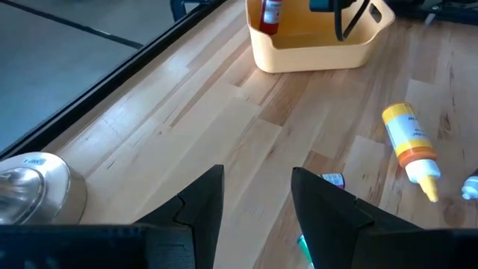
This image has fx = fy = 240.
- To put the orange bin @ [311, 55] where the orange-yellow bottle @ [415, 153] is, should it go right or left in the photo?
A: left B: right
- B
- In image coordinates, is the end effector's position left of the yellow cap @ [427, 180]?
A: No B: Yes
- B
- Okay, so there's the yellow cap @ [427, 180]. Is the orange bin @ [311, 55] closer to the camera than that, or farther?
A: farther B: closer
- A
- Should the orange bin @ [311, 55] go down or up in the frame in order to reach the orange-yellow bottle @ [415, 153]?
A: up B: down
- B
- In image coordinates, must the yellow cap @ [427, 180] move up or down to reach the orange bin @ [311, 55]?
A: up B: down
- A
